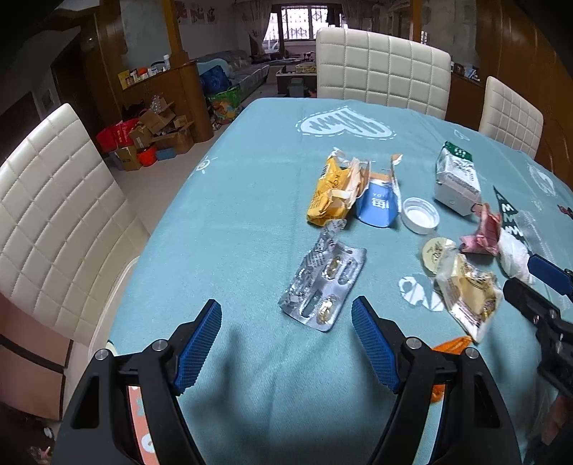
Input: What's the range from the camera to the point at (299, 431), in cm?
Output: The point at (299, 431) sits about 10 cm away.
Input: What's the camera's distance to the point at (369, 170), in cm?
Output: 20 cm from the camera.
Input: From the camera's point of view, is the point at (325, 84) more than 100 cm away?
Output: no
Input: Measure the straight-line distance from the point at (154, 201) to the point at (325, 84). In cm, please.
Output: ~148 cm
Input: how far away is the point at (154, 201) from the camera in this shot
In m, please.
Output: 1.45 m or so.
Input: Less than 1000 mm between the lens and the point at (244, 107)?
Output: no
